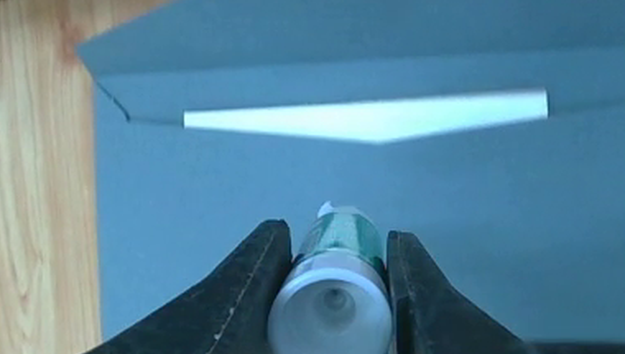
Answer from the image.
Roughly how much farther back than the spot at pixel (364, 295) is the spot at pixel (129, 213)? A rough figure will do.
Answer: Roughly 16 cm.
How far into the scene is the spot at pixel (451, 116), counting from the camera? A rough figure will do.
Answer: Roughly 24 cm.
From this vantage point, how far off is the spot at pixel (533, 18)? A rough figure will do.
Answer: Roughly 23 cm.
how far is it the spot at pixel (364, 295) to the spot at pixel (328, 177)
A rough figure will do.
Answer: Roughly 14 cm.
